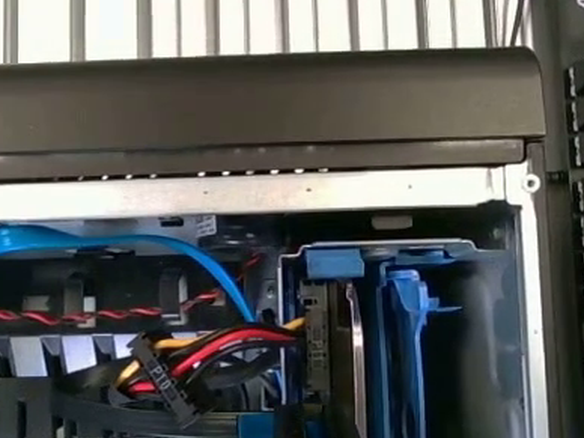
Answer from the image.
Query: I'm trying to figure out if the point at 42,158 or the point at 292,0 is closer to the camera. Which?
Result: the point at 42,158
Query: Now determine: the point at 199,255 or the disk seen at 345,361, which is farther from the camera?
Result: the point at 199,255
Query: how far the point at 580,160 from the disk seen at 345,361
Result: about 214 mm
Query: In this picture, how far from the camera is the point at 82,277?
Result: about 224 mm
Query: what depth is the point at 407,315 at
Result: about 199 mm
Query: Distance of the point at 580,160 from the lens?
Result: about 325 mm
